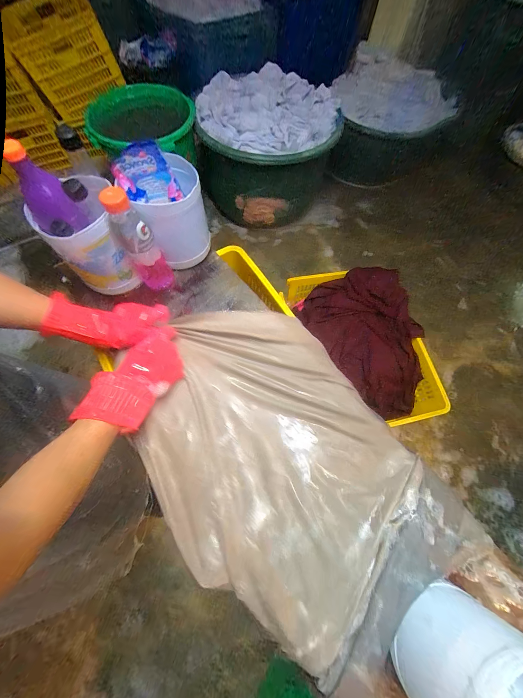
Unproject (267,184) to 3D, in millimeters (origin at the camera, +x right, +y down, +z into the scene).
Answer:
(31, -805, 1169)

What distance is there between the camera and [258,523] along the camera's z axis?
39.3 centimetres

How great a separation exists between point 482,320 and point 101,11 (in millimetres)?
2874

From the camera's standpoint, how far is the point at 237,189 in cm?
125.4

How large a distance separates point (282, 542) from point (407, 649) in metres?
0.189

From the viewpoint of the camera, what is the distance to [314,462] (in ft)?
1.425

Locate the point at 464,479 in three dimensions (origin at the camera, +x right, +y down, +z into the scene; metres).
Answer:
(0.845, 0.540, 0.991)

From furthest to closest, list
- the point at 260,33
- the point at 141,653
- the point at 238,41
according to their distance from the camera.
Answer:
1. the point at 238,41
2. the point at 260,33
3. the point at 141,653

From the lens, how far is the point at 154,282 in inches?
21.18

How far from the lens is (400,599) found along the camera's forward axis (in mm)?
334

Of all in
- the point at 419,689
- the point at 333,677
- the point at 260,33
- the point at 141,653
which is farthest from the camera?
the point at 260,33

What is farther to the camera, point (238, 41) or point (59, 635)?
point (238, 41)

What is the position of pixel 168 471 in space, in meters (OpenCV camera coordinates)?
(-0.166, 0.220, 0.429)

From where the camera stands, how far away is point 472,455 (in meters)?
1.030

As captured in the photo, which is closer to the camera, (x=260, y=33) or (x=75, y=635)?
(x=75, y=635)

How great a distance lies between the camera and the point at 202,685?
2.446ft

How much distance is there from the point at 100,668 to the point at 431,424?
58.42 inches

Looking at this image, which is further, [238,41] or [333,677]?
[238,41]

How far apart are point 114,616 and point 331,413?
1047 millimetres

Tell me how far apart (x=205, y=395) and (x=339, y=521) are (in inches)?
12.39

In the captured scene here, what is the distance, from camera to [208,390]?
476 millimetres

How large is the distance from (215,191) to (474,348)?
5.354ft

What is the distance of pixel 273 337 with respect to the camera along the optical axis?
51.9 cm
